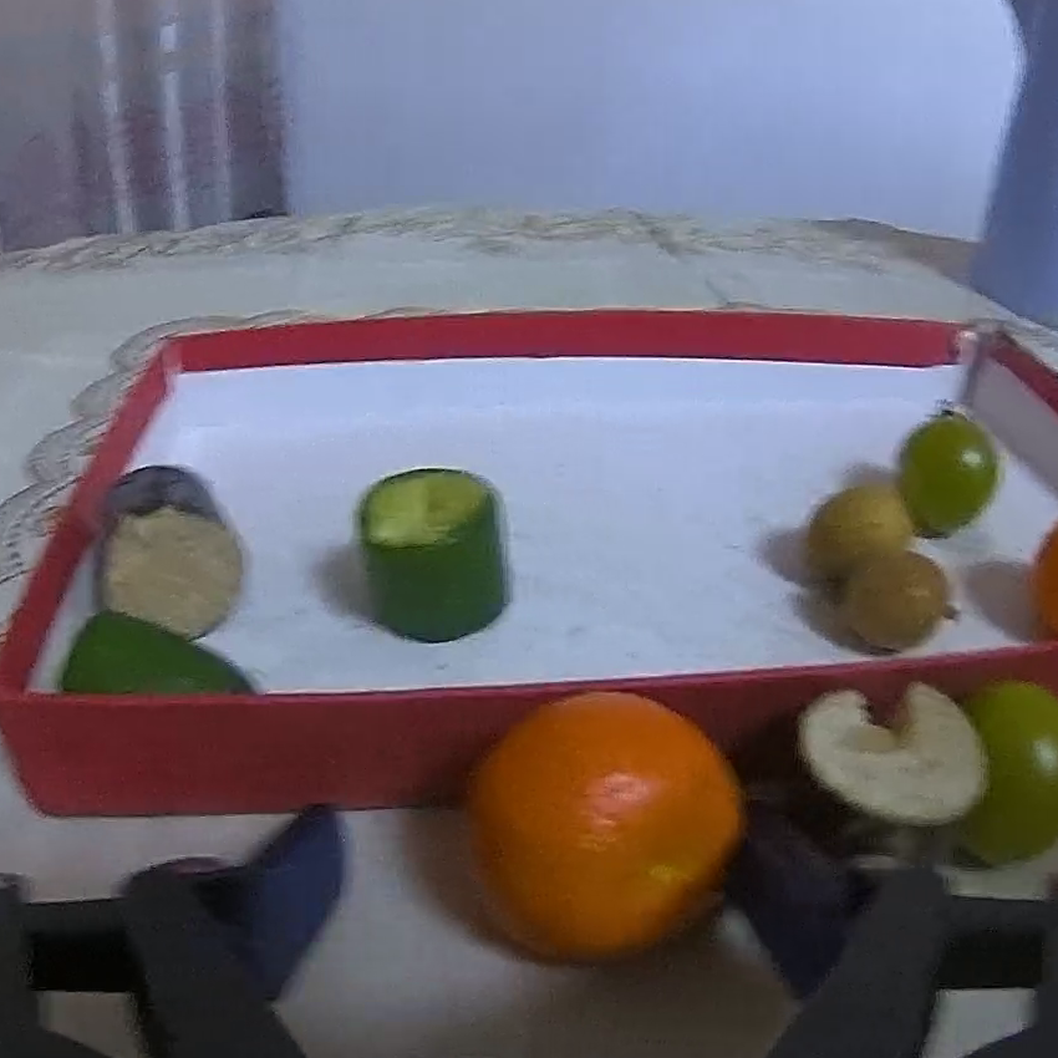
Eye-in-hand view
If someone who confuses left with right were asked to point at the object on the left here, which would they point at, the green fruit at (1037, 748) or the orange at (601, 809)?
The green fruit.
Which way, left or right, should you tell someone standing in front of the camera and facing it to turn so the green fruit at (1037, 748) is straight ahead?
Left.
